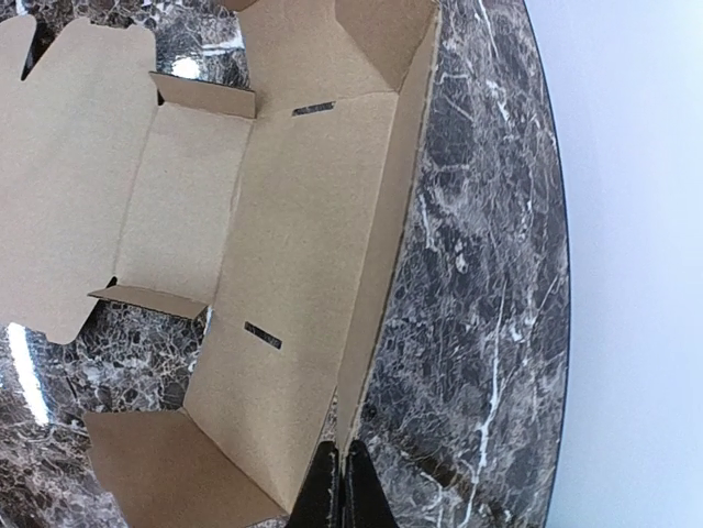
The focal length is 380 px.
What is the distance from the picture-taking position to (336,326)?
0.129 m

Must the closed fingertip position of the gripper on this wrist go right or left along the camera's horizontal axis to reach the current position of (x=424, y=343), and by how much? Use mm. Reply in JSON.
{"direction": "right", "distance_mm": 67}

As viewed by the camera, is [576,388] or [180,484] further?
[576,388]

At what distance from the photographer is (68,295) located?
0.176 metres

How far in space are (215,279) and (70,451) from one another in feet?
0.534

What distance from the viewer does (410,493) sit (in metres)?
0.302

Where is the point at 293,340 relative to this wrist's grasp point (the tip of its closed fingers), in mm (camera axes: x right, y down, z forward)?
(-19, -22, 53)

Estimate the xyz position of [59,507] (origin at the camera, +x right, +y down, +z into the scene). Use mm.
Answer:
(-204, 176, 179)

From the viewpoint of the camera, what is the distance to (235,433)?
16.1 centimetres

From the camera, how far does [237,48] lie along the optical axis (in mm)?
221

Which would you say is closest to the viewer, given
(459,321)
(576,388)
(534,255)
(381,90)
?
(381,90)

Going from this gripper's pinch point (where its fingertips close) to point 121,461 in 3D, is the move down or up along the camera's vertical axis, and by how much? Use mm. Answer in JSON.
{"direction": "down", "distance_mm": 39}

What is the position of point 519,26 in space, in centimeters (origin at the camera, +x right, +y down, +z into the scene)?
(20.1, -26.9, 33.5)

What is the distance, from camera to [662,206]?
0.283 metres

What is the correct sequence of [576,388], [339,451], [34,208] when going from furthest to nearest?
[576,388] > [34,208] > [339,451]

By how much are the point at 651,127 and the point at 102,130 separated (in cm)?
47.1

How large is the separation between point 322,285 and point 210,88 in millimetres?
131

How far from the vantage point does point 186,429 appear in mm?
180

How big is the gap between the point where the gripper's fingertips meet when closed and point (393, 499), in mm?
263

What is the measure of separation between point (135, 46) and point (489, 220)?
0.307 meters

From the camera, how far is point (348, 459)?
81 millimetres

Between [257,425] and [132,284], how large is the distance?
0.109m

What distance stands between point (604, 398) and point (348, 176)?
44.2cm

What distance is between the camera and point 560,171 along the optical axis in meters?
0.367

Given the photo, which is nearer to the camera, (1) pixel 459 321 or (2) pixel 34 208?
(2) pixel 34 208

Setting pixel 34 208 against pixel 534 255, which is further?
pixel 534 255

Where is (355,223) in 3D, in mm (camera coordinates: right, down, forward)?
(5, -14, 129)
